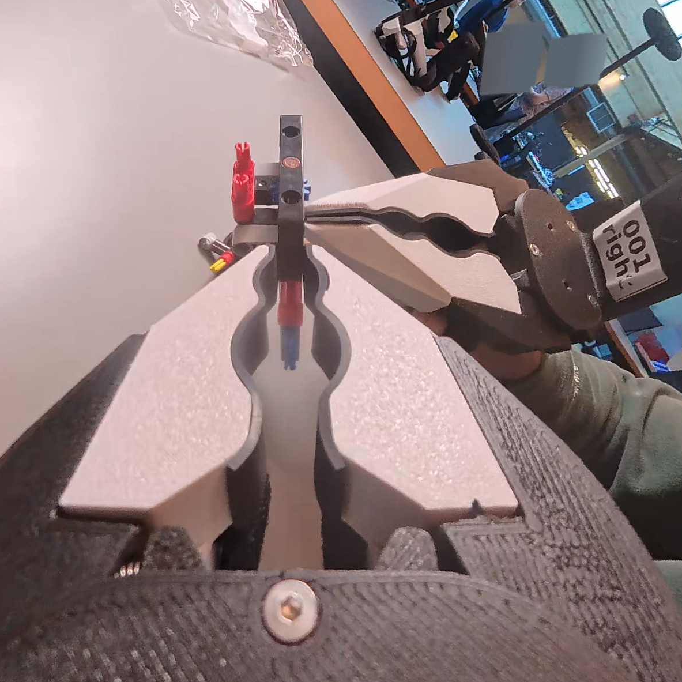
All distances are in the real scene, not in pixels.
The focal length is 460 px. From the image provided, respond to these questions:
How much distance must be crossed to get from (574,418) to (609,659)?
14.51 inches

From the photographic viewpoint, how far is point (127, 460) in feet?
0.229

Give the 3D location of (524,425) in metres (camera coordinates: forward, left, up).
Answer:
(0.083, -0.030, -0.013)

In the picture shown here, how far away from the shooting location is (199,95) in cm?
32.1

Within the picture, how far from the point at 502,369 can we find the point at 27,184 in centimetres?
25.6

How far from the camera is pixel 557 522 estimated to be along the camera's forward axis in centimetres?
6.9

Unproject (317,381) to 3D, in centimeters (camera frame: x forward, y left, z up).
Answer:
(29.1, 1.7, -2.3)

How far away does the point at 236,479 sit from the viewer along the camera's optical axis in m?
0.071

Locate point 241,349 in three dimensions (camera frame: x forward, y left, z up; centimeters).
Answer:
(9.4, 2.1, -0.1)

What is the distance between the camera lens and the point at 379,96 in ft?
1.957

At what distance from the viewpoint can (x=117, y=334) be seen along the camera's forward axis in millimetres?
187

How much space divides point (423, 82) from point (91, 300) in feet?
2.438

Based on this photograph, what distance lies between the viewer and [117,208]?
21.3 cm

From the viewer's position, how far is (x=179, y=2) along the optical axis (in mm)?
342

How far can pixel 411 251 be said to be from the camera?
178 mm
